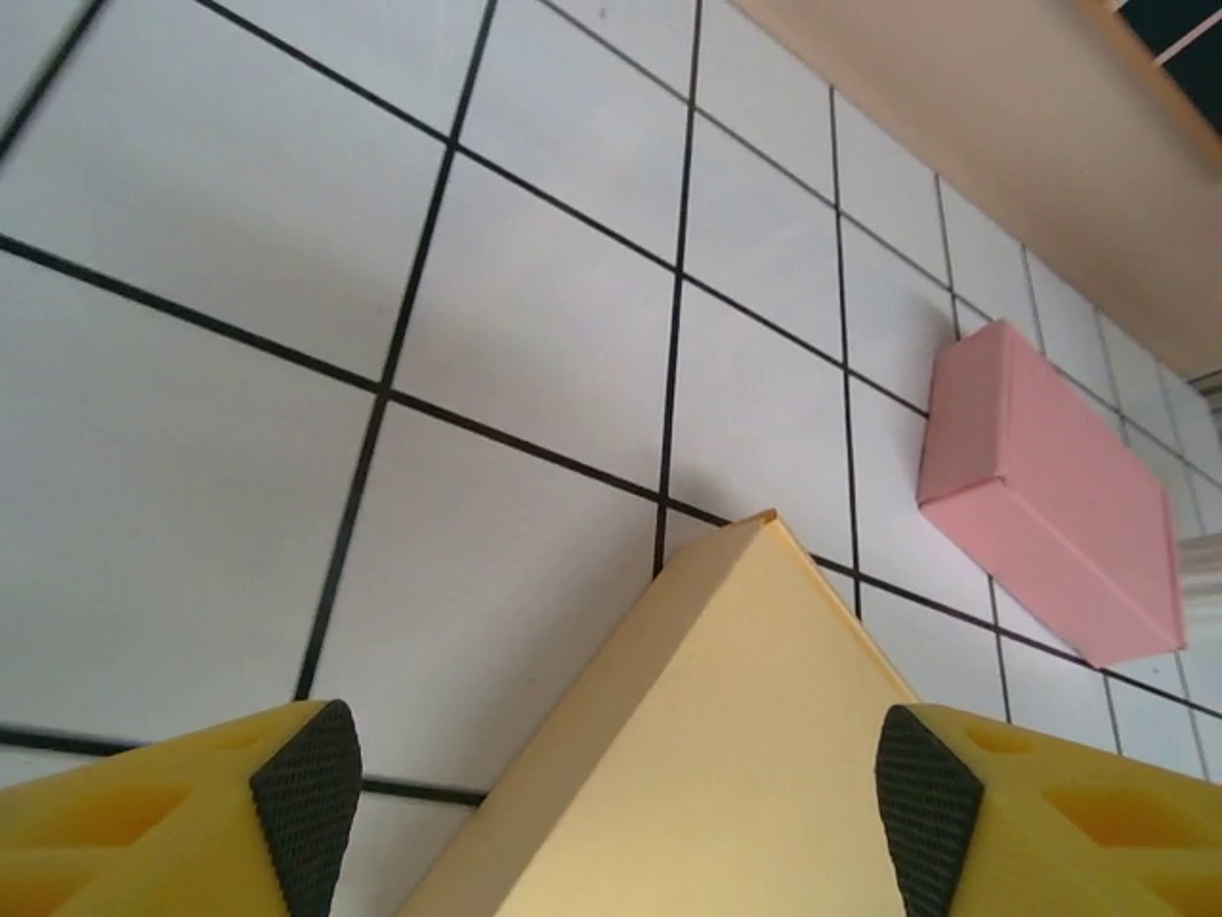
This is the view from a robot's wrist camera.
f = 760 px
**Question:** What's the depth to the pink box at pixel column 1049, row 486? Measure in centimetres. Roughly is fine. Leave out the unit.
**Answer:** 34

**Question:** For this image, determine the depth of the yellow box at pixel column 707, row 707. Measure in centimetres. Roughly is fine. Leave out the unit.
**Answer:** 19

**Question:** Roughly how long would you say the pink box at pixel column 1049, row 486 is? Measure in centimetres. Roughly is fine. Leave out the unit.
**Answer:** 17

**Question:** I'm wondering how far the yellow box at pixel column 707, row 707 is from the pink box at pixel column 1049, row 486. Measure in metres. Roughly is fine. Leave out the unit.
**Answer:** 0.23

